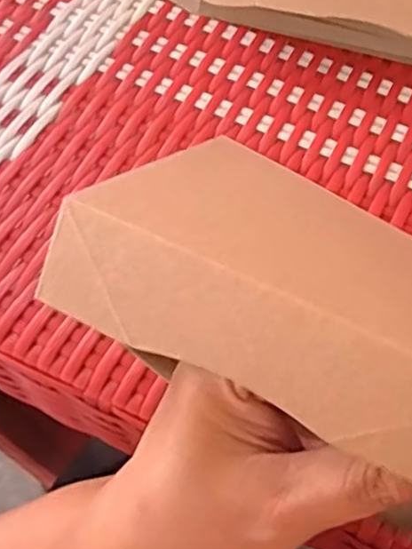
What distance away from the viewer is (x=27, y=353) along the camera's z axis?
0.333m

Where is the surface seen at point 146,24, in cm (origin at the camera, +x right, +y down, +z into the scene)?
(-3.8, -15.8, 42.4)

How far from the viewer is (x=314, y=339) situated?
18.0 centimetres

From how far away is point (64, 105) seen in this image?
39.7 cm

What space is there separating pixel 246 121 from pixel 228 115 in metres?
0.011

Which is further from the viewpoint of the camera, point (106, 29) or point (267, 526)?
point (106, 29)

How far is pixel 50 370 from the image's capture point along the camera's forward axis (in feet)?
1.079

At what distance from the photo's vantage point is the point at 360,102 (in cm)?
38.7

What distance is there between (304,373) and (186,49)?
0.285 metres

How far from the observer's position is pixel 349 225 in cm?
22.8

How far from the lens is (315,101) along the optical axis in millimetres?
389

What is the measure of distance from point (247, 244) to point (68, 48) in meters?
0.267

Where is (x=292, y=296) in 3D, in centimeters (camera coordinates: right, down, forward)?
(2.3, 0.5, 18.4)

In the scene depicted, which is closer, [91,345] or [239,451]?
[239,451]

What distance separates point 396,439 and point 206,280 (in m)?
0.064

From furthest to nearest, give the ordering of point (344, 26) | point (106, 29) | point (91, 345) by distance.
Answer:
point (106, 29), point (344, 26), point (91, 345)

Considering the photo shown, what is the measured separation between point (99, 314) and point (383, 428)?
0.084 m

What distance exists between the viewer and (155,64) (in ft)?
1.337

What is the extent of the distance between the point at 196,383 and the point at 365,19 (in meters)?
0.262

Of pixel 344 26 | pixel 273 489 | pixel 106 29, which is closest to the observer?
pixel 273 489

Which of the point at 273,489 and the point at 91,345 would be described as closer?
the point at 273,489

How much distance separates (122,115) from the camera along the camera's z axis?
1.282ft

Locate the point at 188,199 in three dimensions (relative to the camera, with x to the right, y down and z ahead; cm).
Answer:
(-0.5, -2.5, 22.4)
